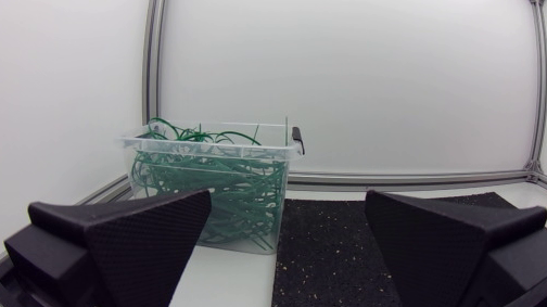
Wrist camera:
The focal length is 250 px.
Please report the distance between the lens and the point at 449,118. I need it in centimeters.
~57.8 cm
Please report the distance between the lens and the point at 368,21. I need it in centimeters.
~53.4 cm
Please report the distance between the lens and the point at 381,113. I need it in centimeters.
~59.5 cm
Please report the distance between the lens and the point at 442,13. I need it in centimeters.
~49.9 cm
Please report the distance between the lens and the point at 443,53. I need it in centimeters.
~53.2 cm
